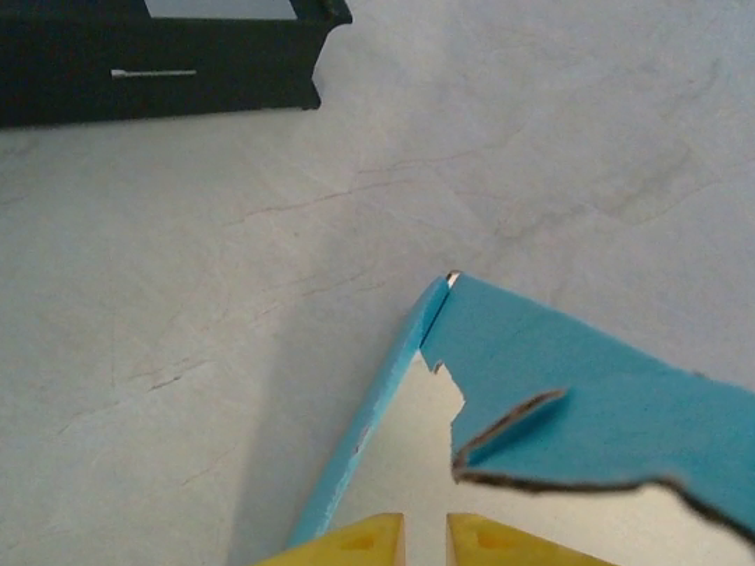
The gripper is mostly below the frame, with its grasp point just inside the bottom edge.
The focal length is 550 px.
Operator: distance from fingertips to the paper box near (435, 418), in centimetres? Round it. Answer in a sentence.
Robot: The distance separating the paper box near (435, 418) from the fingertips is 9 centimetres.
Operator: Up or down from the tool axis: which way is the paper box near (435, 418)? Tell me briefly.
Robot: Shift down.
